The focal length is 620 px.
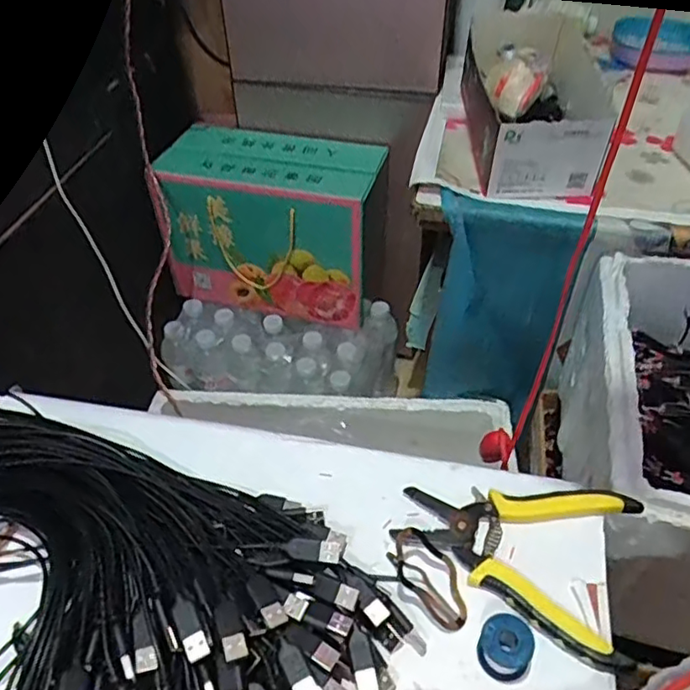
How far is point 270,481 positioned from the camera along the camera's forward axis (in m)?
0.467

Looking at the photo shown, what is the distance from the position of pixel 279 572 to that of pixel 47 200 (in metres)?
0.514

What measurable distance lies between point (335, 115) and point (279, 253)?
8.41 inches

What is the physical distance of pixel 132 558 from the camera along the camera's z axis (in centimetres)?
37.7

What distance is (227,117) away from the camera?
3.164ft

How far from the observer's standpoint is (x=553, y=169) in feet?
2.170

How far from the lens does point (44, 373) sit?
71.6 centimetres

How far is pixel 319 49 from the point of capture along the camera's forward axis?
0.831m

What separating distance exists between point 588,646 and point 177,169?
793 millimetres

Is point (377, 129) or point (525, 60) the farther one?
point (377, 129)

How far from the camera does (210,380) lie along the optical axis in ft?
3.282

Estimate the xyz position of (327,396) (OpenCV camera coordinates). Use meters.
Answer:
(-0.025, 0.074, 0.886)

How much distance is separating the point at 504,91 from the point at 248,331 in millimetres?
518

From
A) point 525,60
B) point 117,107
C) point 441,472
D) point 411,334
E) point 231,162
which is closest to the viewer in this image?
point 441,472

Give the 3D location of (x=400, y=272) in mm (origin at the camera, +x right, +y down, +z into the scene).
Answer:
(94, -122, 1042)

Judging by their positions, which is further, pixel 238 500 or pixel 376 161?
pixel 376 161

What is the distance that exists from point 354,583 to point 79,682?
6.30 inches

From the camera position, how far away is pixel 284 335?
100.5 centimetres

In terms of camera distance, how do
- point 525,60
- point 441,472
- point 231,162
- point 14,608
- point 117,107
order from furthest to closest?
point 231,162 > point 117,107 > point 525,60 > point 441,472 > point 14,608

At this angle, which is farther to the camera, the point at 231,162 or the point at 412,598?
the point at 231,162

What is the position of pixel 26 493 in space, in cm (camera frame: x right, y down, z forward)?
(-21.4, 10.0, 41.7)

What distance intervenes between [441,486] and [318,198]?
46.9cm

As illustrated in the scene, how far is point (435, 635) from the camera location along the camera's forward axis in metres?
0.386
